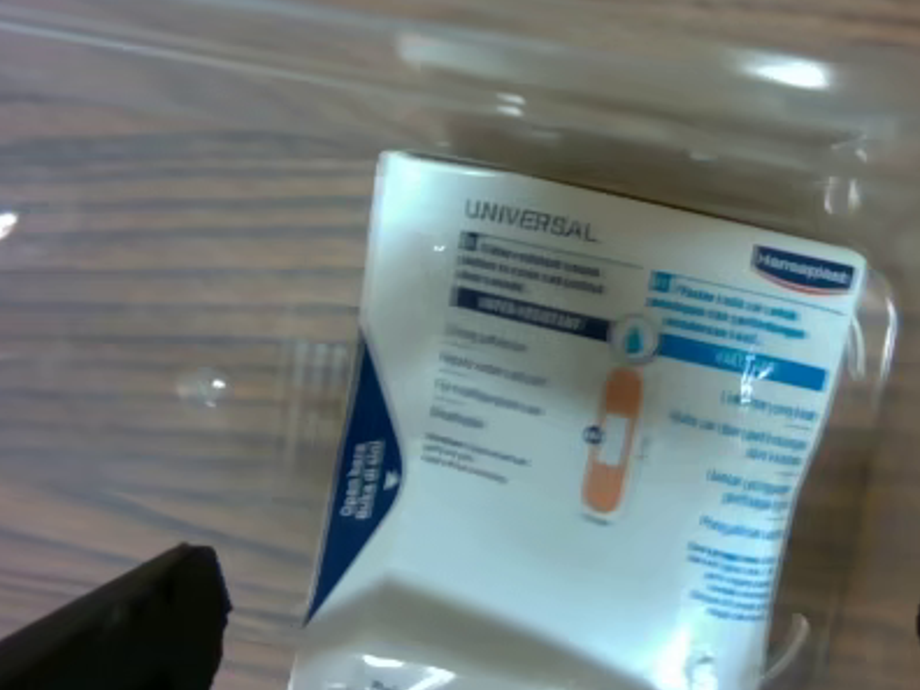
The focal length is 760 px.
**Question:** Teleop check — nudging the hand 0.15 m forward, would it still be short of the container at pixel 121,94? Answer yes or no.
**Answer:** No.

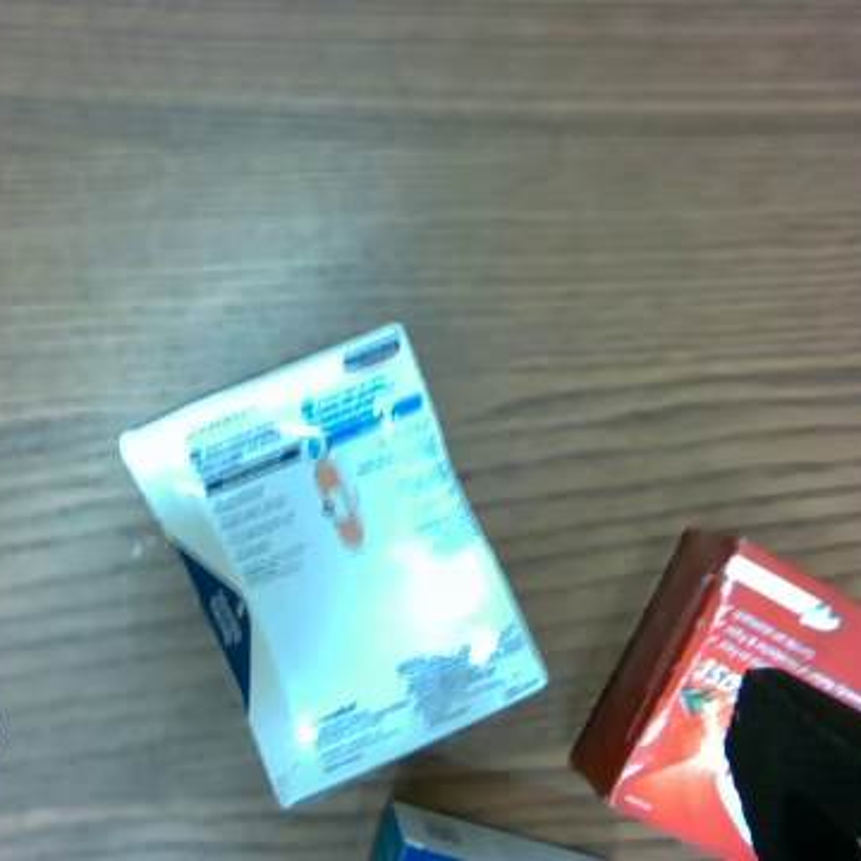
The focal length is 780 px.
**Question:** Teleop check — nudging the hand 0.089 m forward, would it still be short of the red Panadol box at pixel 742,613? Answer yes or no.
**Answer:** Yes.

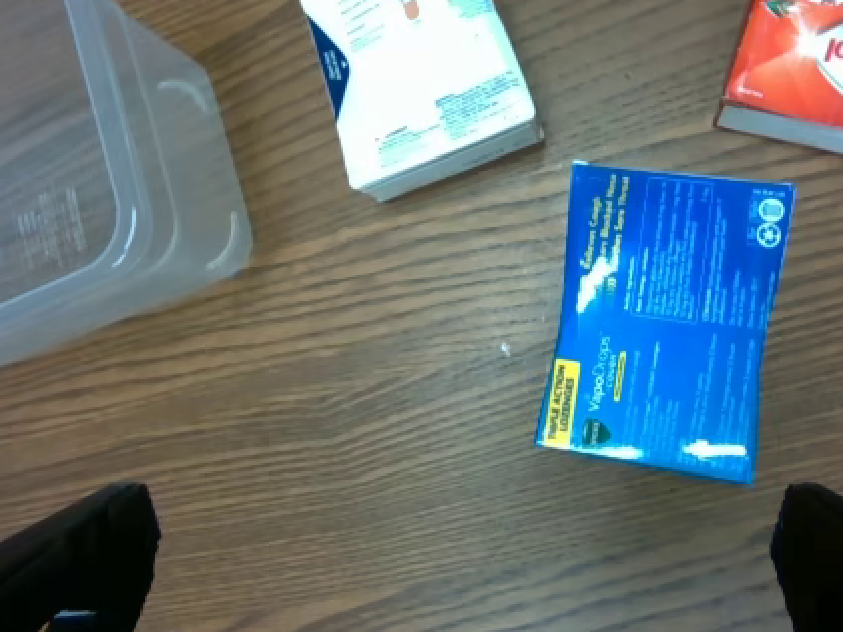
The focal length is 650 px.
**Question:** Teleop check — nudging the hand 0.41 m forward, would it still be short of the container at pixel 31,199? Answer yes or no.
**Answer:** No.

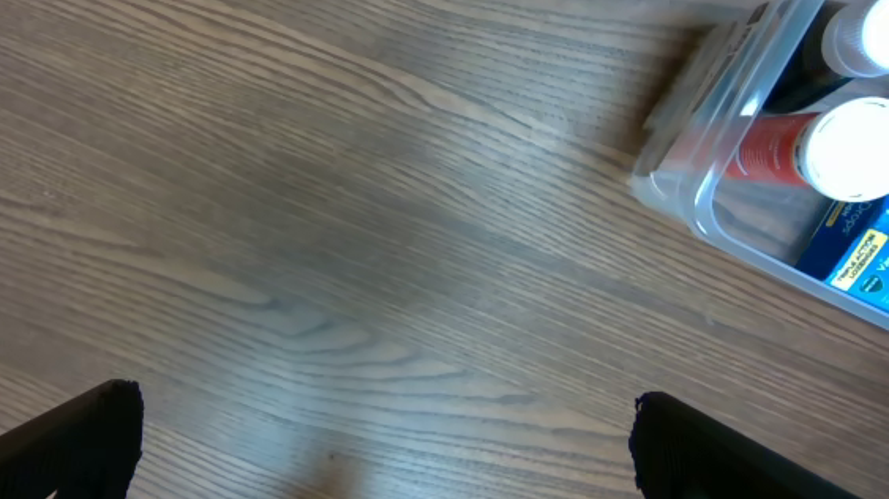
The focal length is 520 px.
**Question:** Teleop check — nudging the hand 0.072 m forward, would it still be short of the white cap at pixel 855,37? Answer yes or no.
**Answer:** Yes.

